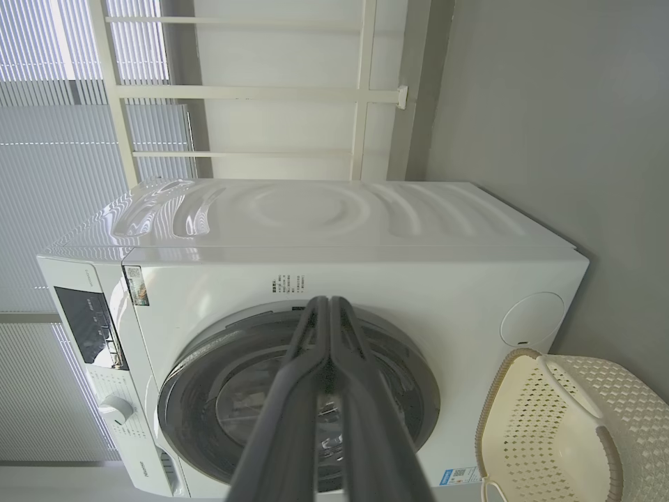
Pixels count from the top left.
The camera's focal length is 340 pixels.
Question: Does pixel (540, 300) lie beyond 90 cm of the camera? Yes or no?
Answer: No.

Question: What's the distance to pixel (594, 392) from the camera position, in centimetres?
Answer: Approximately 39.9 cm.

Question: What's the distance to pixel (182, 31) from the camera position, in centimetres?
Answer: About 100.8 cm.

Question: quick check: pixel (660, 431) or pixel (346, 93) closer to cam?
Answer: Pixel (660, 431) is in front.

